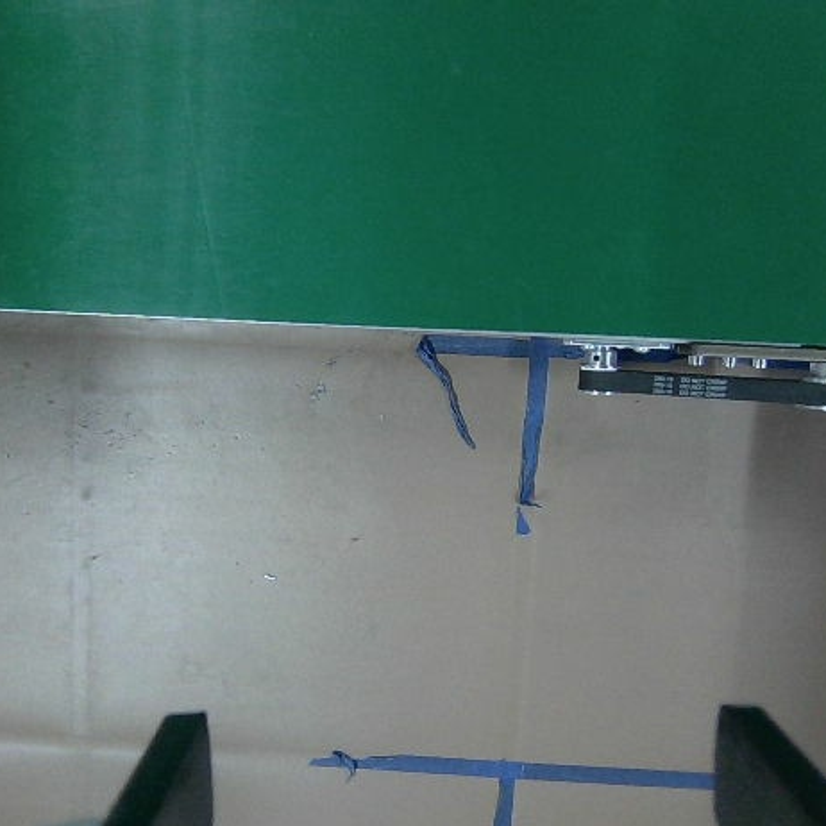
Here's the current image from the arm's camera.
The planar move that aligns the end effector with the glossy green conveyor belt is 8 cm to the right and 15 cm up.
Along the gripper's pointing direction, the glossy green conveyor belt lies ahead of the fingertips by 22 cm.
